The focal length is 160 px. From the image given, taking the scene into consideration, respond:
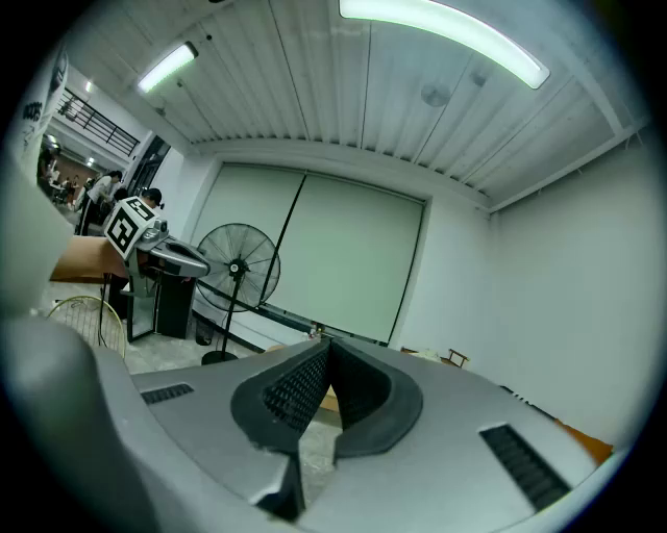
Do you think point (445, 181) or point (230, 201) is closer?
point (445, 181)

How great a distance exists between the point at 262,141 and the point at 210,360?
9.708ft

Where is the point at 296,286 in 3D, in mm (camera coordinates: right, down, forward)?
(-481, 279, 1953)

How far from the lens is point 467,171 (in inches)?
56.26

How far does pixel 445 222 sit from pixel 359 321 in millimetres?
1651

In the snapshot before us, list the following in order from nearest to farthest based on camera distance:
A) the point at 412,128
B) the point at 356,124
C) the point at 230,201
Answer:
the point at 412,128 < the point at 356,124 < the point at 230,201

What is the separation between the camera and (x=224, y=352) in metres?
1.275

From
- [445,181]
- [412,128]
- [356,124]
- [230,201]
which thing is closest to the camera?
[412,128]

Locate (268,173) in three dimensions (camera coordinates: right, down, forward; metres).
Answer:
(-1.034, -1.436, 2.156)

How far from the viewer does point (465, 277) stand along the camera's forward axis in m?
1.606

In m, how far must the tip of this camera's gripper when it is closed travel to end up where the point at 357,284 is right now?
1.838

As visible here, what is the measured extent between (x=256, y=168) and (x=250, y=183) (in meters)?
0.306

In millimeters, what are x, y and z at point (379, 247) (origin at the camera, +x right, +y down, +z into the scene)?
(574, -223, 1936)

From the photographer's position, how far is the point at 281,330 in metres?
1.874

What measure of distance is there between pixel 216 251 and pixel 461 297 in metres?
2.652

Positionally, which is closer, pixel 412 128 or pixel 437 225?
pixel 412 128

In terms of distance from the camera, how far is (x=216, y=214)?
2160 millimetres

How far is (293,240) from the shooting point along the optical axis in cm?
200.9

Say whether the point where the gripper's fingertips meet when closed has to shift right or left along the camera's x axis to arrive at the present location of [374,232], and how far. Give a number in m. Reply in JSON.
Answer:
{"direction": "right", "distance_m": 0.521}

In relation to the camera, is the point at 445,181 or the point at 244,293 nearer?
the point at 244,293

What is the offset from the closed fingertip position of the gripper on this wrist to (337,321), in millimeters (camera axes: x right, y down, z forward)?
(40, 646, 1777)

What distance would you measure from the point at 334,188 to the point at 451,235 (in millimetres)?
1657

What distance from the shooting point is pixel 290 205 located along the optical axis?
81.21 inches

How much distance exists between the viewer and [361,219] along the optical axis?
198.2 cm

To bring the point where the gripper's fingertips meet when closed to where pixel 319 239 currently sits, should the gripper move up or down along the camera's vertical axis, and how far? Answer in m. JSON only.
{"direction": "up", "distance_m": 0.373}

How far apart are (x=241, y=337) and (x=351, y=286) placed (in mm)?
1575

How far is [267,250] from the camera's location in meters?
1.331
